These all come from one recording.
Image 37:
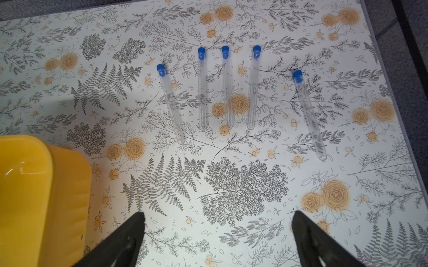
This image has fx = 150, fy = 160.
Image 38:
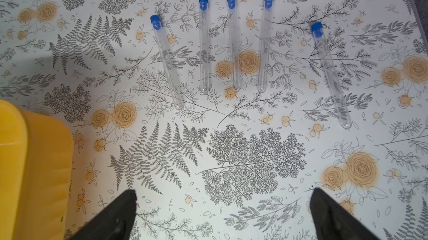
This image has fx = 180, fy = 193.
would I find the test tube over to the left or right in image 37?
Right.

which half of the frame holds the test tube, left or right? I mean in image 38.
Right.

